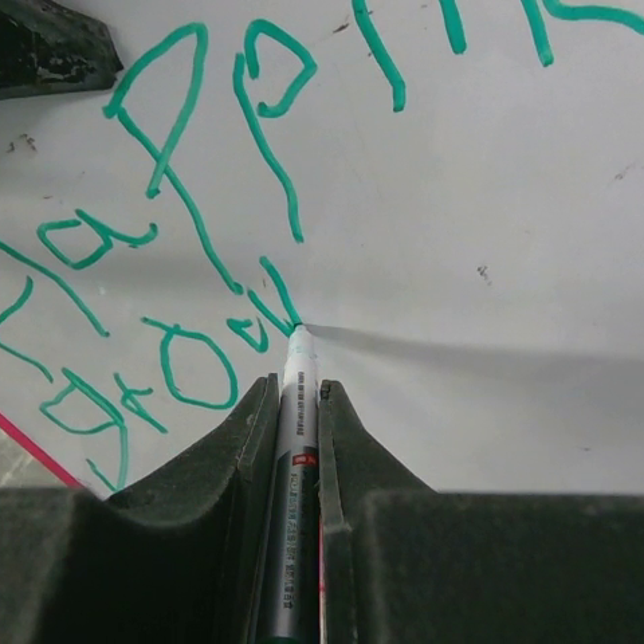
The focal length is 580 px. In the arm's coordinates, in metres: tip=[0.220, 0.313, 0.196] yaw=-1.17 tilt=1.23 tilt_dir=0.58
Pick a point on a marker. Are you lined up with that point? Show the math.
Marker: pixel (286, 620)
Where the gripper would land if lowered vertically: (404, 427)
Error right in the picture ≈ 0.027 m, after correcting for the viewing angle (in raw pixels, the point is left of the landing spot)
Error up in the picture ≈ -0.044 m
Picture right, in the arm's axes = (cos(yaw), sin(yaw)) = (cos(-1.17), sin(-1.17)) = (0.390, -0.921)
Picture up, in the arm's axes = (-sin(yaw), cos(yaw)) = (0.921, 0.390)
Move = error right * picture right + error up * picture up = 0.027 * (0.390, -0.921) + (-0.044) * (0.921, 0.390) = (-0.030, -0.042) m
Target = tip + move = (0.220, 0.313) + (-0.030, -0.042) = (0.190, 0.271) m
Length of the move = sqrt((-0.030)^2 + (-0.042)^2) = 0.052 m
Lined up (within 0.02 m)? 0.052 >= 0.02, so no
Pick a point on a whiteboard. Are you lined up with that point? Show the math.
Whiteboard: pixel (556, 213)
Where the gripper would land if lowered vertically: (404, 427)
Error right in the picture ≈ 0.064 m
Error up in the picture ≈ 0.049 m
Picture right, in the arm's axes = (cos(yaw), sin(yaw)) = (cos(-1.17), sin(-1.17)) = (0.390, -0.921)
Picture up, in the arm's axes = (-sin(yaw), cos(yaw)) = (0.921, 0.390)
Move = error right * picture right + error up * picture up = 0.064 * (0.390, -0.921) + 0.049 * (0.921, 0.390) = (0.070, -0.040) m
Target = tip + move = (0.220, 0.313) + (0.070, -0.040) = (0.290, 0.273) m
Length of the move = sqrt(0.070^2 + (-0.040)^2) = 0.081 m
Lined up (within 0.02 m)? 0.081 >= 0.02, so no
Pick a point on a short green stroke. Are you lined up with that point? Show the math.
Short green stroke: pixel (117, 113)
Where the gripper would land if lowered vertically: (404, 427)
Error right in the picture ≈ -0.038 m
Error up in the picture ≈ 0.072 m
Picture right, in the arm's axes = (cos(yaw), sin(yaw)) = (cos(-1.17), sin(-1.17)) = (0.390, -0.921)
Picture up, in the arm's axes = (-sin(yaw), cos(yaw)) = (0.921, 0.390)
Move = error right * picture right + error up * picture up = -0.038 * (0.390, -0.921) + 0.072 * (0.921, 0.390) = (0.051, 0.063) m
Target = tip + move = (0.220, 0.313) + (0.051, 0.063) = (0.271, 0.376) m
Length of the move = sqrt(0.051^2 + 0.063^2) = 0.081 m
Lined up (within 0.02 m)? 0.081 >= 0.02, so no
